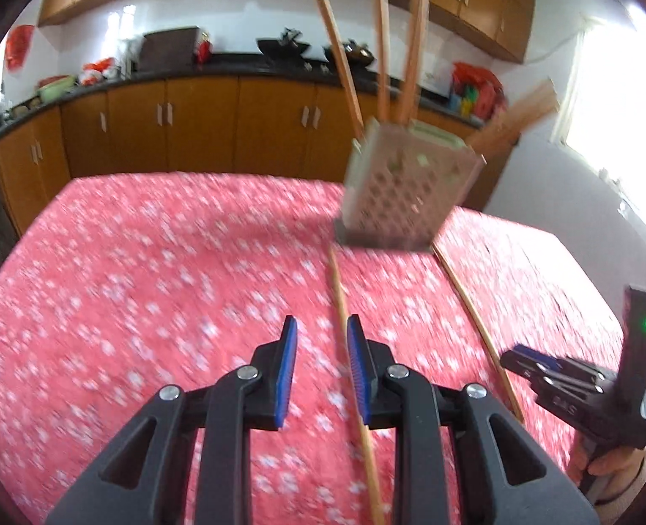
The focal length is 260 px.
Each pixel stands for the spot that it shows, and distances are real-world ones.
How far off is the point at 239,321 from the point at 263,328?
0.020 m

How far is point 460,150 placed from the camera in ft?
0.700

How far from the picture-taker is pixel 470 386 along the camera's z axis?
0.066m

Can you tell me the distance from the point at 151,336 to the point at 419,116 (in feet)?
5.128

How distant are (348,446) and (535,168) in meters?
2.046

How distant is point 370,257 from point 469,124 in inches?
63.36

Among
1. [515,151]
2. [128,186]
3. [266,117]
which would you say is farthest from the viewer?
[515,151]

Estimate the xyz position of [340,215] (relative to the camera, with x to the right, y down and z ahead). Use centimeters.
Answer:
(2.0, -5.6, 30.2)

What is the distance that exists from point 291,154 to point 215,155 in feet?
1.353

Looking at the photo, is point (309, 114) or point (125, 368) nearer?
point (125, 368)

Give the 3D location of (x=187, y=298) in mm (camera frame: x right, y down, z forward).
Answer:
(-115, 30, 198)

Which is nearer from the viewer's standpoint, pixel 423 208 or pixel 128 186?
pixel 423 208

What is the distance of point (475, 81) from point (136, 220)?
2202 mm

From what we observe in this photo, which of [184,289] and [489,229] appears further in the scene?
[489,229]

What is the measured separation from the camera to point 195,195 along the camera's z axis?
0.308 meters

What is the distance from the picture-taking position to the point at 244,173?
1.328 meters

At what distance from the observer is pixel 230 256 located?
0.801ft

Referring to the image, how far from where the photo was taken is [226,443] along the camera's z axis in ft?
0.159

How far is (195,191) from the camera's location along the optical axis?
31.6cm

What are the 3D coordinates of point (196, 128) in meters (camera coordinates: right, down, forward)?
(-0.640, -0.678, 1.080)

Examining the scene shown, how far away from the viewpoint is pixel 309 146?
51.03 inches

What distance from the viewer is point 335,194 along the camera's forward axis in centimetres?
37.5

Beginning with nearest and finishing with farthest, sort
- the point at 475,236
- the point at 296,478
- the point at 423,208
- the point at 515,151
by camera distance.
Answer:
the point at 296,478
the point at 423,208
the point at 475,236
the point at 515,151
